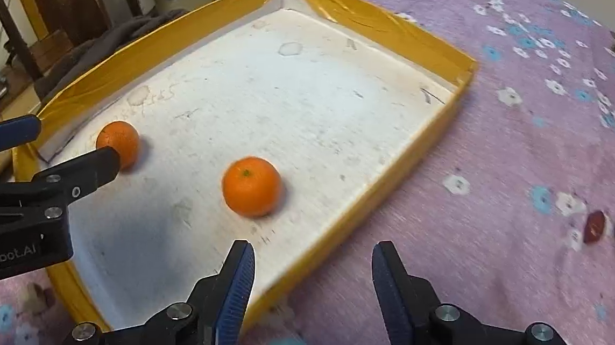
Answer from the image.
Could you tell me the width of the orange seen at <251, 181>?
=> 3.5 centimetres
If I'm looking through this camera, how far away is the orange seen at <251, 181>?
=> 18.1 centimetres
